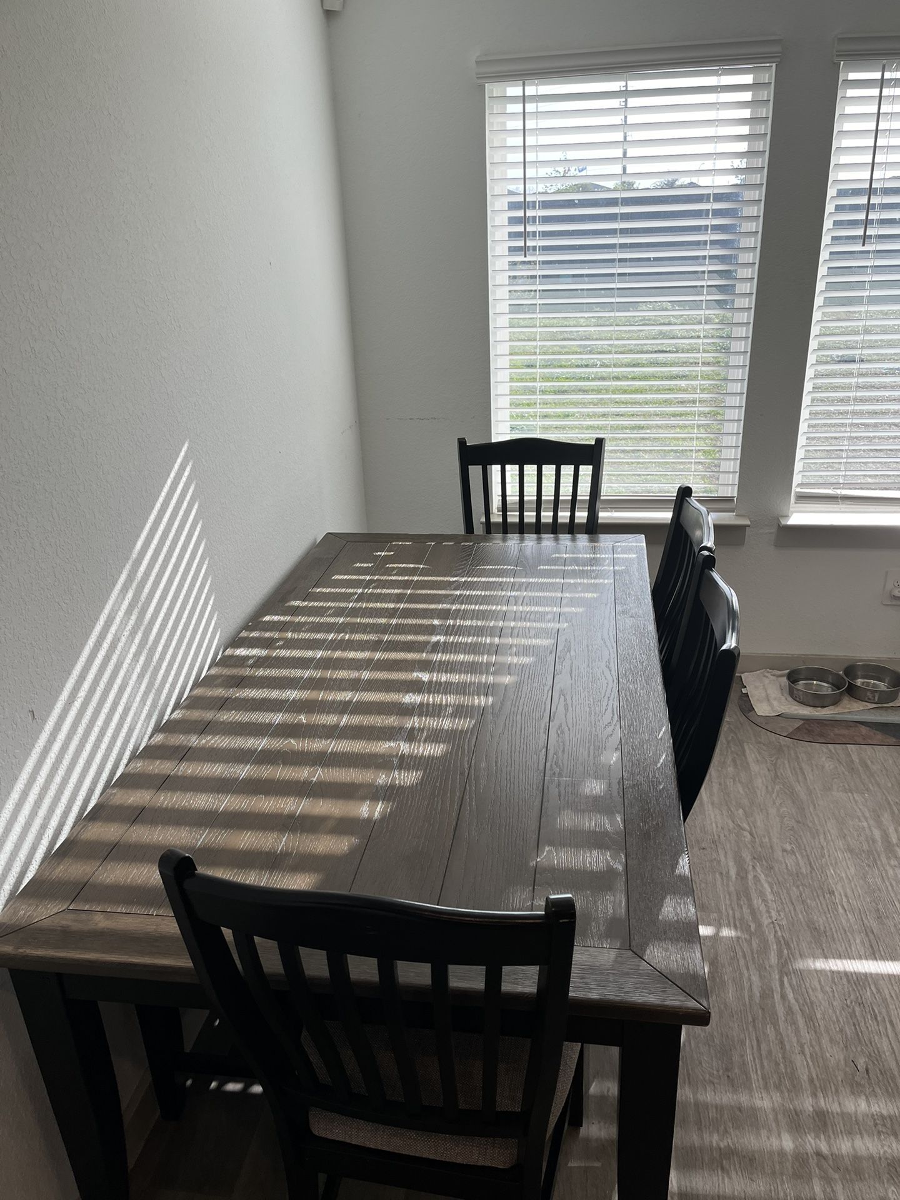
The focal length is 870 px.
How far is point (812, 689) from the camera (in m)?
3.100
